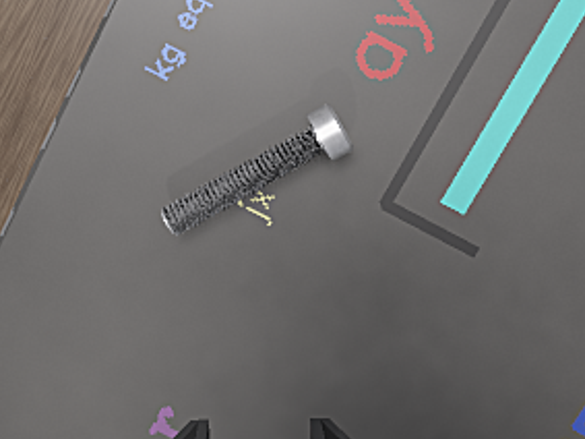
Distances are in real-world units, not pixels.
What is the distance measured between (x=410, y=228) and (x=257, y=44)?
72mm

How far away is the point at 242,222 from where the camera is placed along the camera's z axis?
24.1 cm

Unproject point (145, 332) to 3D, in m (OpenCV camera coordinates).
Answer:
(-0.047, 0.036, 0.249)

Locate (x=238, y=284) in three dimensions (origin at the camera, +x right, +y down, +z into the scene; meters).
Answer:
(-0.017, 0.020, 0.246)

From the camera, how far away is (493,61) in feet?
0.755

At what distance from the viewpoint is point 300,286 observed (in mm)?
246

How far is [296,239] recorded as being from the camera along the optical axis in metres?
0.242

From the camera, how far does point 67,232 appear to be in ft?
0.789

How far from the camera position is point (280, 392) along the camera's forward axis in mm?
255

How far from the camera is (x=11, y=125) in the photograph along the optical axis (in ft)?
3.205

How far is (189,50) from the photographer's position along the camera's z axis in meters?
0.227

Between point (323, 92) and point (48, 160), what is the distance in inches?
3.39
